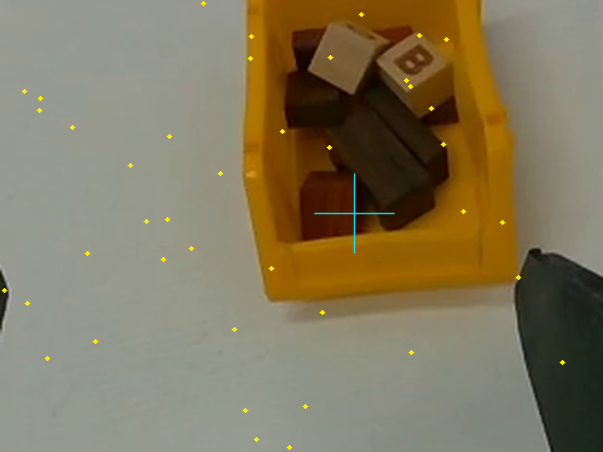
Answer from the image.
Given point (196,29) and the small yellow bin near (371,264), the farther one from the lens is point (196,29).
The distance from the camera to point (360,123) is 0.46 meters.
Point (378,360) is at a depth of 0.43 meters.
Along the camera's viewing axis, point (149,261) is 0.47 meters out.
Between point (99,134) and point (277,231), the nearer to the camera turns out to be point (277,231).
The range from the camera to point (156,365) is 0.44 meters.
